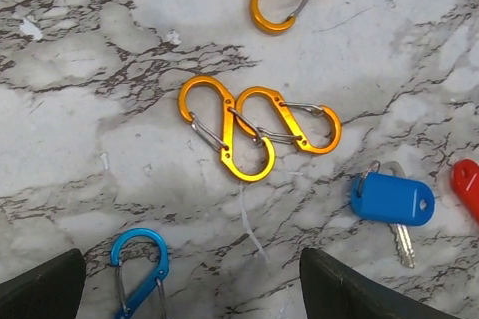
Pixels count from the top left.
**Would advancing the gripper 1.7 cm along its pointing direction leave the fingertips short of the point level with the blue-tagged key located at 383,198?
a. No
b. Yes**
b.

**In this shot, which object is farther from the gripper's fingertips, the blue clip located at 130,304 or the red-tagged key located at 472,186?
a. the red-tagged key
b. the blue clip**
a.

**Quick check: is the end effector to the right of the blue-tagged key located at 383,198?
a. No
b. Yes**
a.

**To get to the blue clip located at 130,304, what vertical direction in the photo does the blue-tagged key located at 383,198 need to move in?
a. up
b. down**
b.

